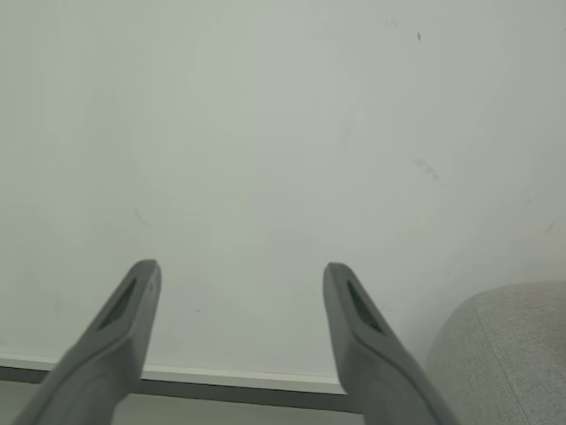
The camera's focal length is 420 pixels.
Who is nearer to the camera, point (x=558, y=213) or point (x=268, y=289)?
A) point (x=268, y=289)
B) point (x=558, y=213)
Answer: B) point (x=558, y=213)
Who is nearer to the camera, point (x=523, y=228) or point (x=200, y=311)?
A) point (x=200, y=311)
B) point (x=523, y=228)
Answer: B) point (x=523, y=228)
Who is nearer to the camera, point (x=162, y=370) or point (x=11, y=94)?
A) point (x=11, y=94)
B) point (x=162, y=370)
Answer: A) point (x=11, y=94)
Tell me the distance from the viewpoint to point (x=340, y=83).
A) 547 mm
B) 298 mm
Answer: A) 547 mm
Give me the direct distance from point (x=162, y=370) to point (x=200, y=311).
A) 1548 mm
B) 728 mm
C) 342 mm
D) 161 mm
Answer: D) 161 mm
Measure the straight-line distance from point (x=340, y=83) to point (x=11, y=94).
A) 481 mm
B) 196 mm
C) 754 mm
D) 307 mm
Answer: A) 481 mm
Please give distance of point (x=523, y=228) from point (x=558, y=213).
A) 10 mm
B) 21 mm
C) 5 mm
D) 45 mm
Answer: D) 45 mm
